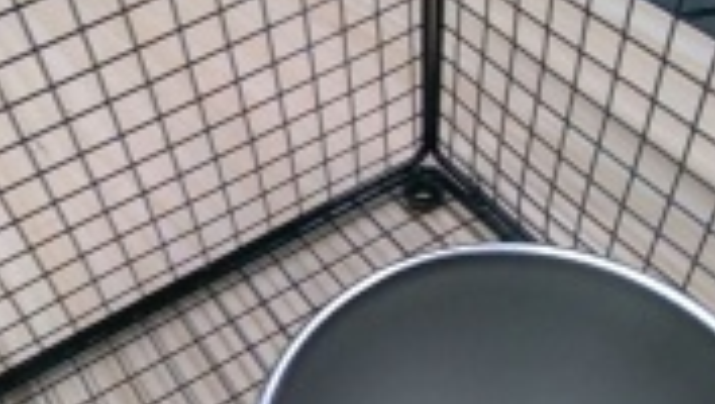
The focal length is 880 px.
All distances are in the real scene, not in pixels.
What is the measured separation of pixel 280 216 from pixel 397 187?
0.045m

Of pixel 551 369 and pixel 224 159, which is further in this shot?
pixel 224 159

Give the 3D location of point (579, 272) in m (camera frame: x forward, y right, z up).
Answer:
(0.161, 0.039, -0.013)

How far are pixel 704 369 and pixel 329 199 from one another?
0.598 feet

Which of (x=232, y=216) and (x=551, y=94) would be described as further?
(x=551, y=94)

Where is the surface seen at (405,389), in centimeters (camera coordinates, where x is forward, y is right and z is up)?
(18.4, 1.0, -3.9)

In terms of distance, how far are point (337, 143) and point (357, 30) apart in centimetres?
7.1

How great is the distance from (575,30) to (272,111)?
0.132m

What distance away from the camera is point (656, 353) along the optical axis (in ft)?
0.536

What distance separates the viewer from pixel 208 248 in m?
0.304

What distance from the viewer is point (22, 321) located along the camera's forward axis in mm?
271

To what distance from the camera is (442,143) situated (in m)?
0.344

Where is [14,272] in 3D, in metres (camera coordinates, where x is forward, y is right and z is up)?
(0.314, -0.128, -0.026)

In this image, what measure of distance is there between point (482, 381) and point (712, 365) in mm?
50

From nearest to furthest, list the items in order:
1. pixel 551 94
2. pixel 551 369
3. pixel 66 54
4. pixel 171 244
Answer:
pixel 551 369
pixel 171 244
pixel 551 94
pixel 66 54

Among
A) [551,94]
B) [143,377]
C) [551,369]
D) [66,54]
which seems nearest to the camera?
[551,369]

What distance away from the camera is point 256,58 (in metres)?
0.387

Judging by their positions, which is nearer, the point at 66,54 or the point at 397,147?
the point at 397,147

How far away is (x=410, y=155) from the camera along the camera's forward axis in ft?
1.125

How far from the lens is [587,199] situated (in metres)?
0.316

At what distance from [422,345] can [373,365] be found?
0.011 metres

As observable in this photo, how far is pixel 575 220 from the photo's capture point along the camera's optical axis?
0.313 m

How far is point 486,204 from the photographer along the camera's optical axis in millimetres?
319
